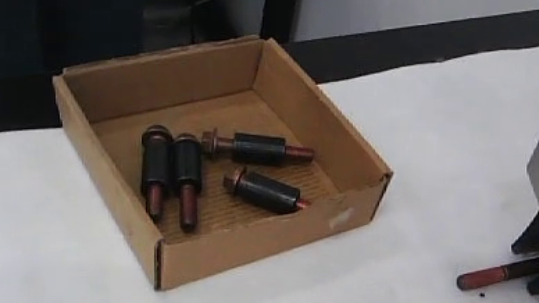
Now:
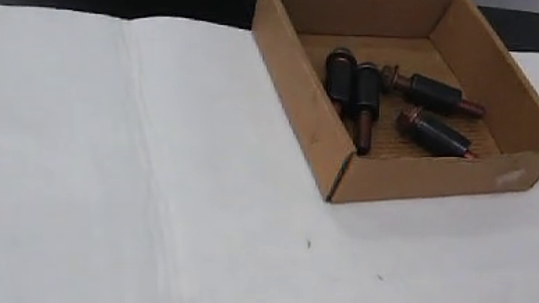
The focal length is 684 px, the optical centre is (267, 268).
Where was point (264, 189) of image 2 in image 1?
[88, 295]
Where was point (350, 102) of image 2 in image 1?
[170, 180]
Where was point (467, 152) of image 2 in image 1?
[298, 201]
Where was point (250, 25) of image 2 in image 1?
[60, 123]
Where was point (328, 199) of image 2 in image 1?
[158, 287]
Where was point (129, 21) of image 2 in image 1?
out of view
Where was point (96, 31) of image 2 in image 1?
out of view
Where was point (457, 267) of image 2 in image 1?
out of view
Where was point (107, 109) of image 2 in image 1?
out of view
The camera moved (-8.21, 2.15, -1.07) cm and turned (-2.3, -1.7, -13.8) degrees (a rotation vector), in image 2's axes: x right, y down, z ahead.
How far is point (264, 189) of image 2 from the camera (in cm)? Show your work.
Same point in image 1: (88, 295)
Lens distortion: small
Corrected for the turn = (88, 295) rotated by (2.3, 1.7, 13.8) degrees = (111, 227)
Shift in x = 111 - 264 = -153 px
Pixels from centre = 111 - 267 = -156 px
Depth = (focal length * move right - pixels from centre * move ahead) / shift = (684 * (-8.21) - (-156) * (-1.07)) / (-153) = (-5615.64 - 166.92) / (-153) = -5782.56 / (-153) = 37.8 cm
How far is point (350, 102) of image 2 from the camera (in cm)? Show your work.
Same point in image 1: (170, 180)
Lens distortion: small
Corrected for the turn = (170, 180) rotated by (2.3, 1.7, 13.8) degrees = (217, 134)
Shift in x = 217 - 350 = -133 px
Pixels from centre = 217 - 267 = -50 px
Depth = (focal length * move right - pixels from centre * move ahead) / shift = (684 * (-8.21) - (-50) * (-1.07)) / (-133) = (-5615.64 - 53.5) / (-133) = -5669.14 / (-133) = 42.6 cm
